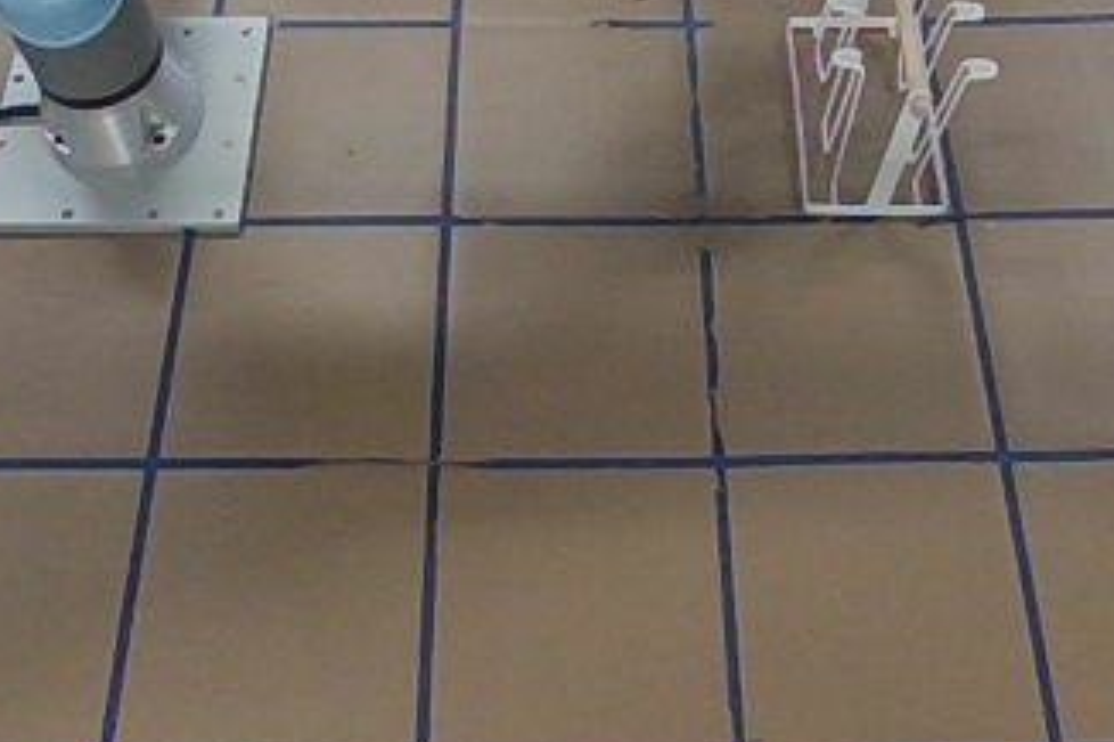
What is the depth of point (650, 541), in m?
1.03
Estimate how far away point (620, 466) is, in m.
1.06
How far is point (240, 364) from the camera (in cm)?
111.0
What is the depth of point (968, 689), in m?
0.96
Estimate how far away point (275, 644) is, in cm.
98.8
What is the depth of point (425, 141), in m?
1.23
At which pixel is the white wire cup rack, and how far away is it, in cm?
(873, 111), 122.8 cm
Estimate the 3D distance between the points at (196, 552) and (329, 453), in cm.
13.2
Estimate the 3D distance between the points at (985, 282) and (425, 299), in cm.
50.8
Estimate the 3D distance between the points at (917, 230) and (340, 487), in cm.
57.1
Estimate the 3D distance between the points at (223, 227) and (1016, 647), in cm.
77.2
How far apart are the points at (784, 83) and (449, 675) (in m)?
0.65
